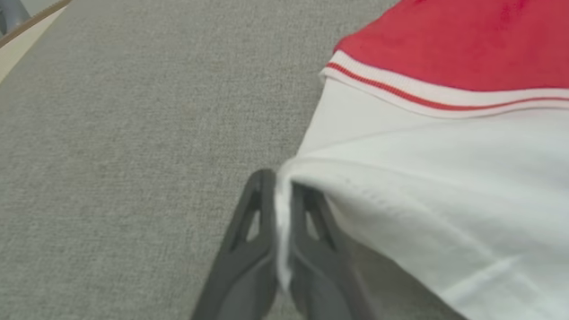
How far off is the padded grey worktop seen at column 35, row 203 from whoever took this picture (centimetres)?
18.8 cm
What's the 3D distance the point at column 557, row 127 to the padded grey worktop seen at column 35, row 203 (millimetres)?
199 mm
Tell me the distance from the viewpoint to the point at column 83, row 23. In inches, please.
11.6 in
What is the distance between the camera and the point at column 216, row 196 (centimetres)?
17.0 cm
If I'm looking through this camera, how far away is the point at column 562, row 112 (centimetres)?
13.6 cm
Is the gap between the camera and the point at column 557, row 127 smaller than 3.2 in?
No
